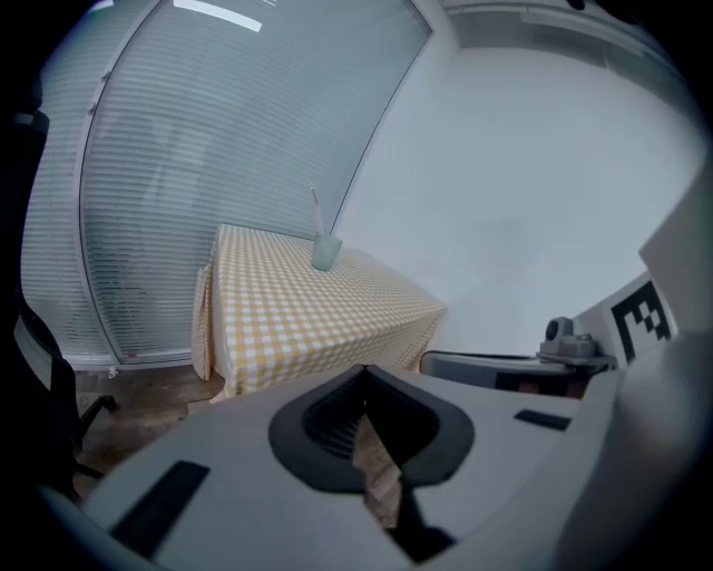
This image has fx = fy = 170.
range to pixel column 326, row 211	79 cm
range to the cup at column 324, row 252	45 cm
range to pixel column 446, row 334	72 cm
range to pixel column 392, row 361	61 cm
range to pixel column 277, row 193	60 cm
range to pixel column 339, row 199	79 cm
